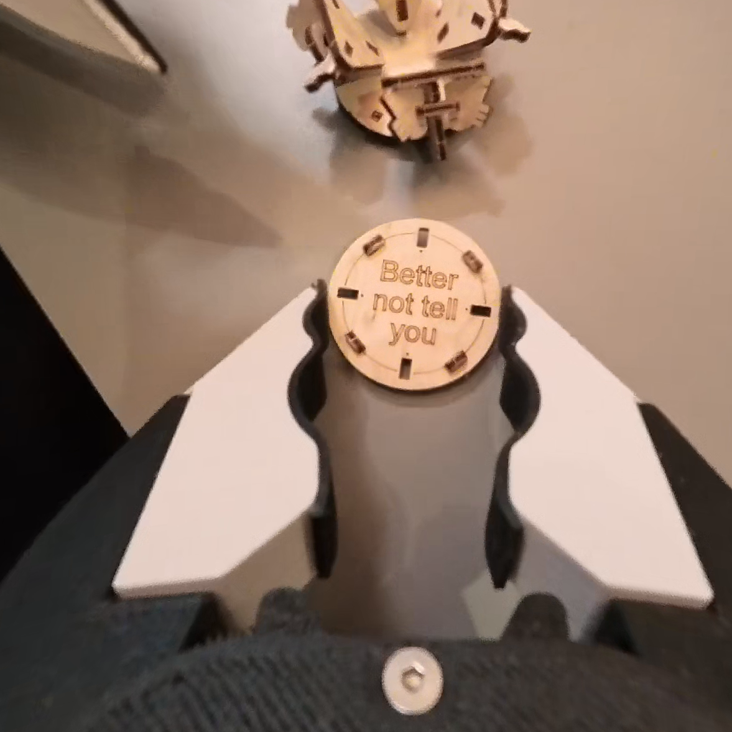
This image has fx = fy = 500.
### How far away from the viewer does the surface at <257, 112> sit?
A. 6.6 in
B. 11.3 in
A

### How far away from the viewer does the surface at <612, 135> sit?
A. 6.2 in
B. 3.6 in
A

### How far away from the viewer does the surface at <343, 587> sit?
A. 41.8 in
B. 6.0 in
C. 21.9 in
D. 11.5 in
B

### How far away from the viewer does the surface at <214, 23> sit?
A. 6.8 in
B. 4.7 in
C. 3.2 in
A

### How far away from the viewer does the surface at <75, 283> sit?
A. 4.0 in
B. 6.6 in
B

### How far away from the viewer does the surface at <149, 296> sit?
A. 6.5 in
B. 4.3 in
C. 9.9 in
A

